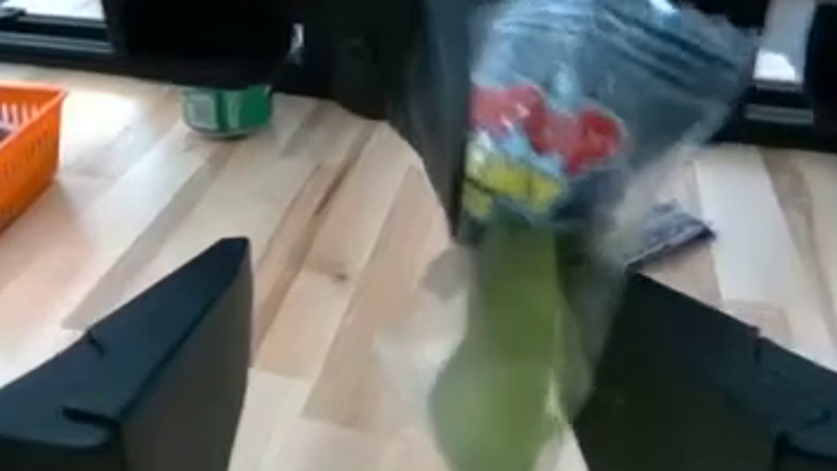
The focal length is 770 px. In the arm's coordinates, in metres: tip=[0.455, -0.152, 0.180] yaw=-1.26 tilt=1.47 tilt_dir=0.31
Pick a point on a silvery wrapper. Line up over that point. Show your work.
Silvery wrapper: pixel (609, 71)
Going straight down, the gripper lands at: (400, 271)
Error right in the image: about 0.015 m
Error up in the image: about -0.021 m (measured in the arm's xy plane; from this camera angle, the point appears above the landing spot)
Image right, in the arm's axes = (cos(yaw), sin(yaw)) = (cos(-1.26), sin(-1.26)) = (0.306, -0.952)
Image up, in the arm's axes = (-sin(yaw), cos(yaw)) = (0.952, 0.306)
Move = error right * image right + error up * image up = 0.015 * (0.306, -0.952) + (-0.021) * (0.952, 0.306) = (-0.015, -0.021) m
Goal = tip + move = (0.455, -0.152) + (-0.015, -0.021) = (0.440, -0.173) m
Distance to move = sqrt((-0.015)^2 + (-0.021)^2) = 0.026 m
Lined up before moving (within 0.02 m)? 0.026 >= 0.02, so no
